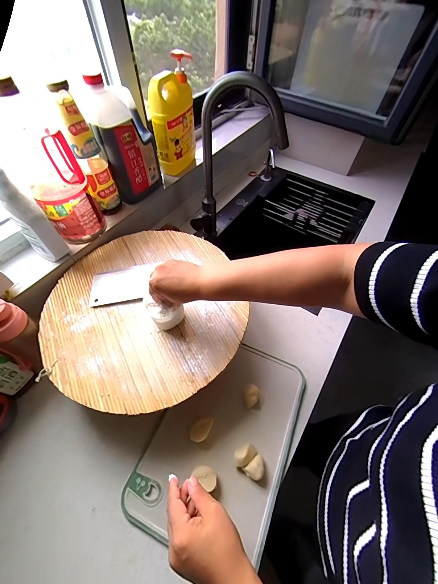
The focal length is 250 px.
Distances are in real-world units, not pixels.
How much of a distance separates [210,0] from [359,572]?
1.805 meters

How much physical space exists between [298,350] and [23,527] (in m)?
0.639

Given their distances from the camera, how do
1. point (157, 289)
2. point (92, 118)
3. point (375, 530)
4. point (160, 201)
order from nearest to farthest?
point (375, 530) < point (157, 289) < point (92, 118) < point (160, 201)

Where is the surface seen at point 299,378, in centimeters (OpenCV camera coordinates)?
(18.5, 19.8, 56.8)

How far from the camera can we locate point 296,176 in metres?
1.123

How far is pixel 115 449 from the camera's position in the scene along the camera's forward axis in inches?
19.38

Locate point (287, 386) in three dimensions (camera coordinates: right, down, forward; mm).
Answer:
(156, 215, 560)

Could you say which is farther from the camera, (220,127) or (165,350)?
(220,127)

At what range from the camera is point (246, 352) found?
600 mm

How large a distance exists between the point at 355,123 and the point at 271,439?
39.90 inches

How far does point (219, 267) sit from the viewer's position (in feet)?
1.283

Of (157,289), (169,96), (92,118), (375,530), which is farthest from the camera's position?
(169,96)

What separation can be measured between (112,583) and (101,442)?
0.674ft

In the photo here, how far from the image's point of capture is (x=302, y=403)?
55.4 centimetres

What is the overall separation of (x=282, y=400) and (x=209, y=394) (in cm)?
16.0

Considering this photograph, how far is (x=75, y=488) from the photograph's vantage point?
0.466m

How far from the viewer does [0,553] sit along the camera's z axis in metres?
0.422

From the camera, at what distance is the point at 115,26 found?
547 mm

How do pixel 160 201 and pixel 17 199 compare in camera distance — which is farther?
pixel 160 201

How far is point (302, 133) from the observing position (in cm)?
109.9

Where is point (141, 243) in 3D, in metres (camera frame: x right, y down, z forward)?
(-0.203, -0.126, 0.644)

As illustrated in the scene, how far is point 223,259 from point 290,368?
0.309 meters

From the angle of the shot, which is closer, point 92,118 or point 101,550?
point 101,550
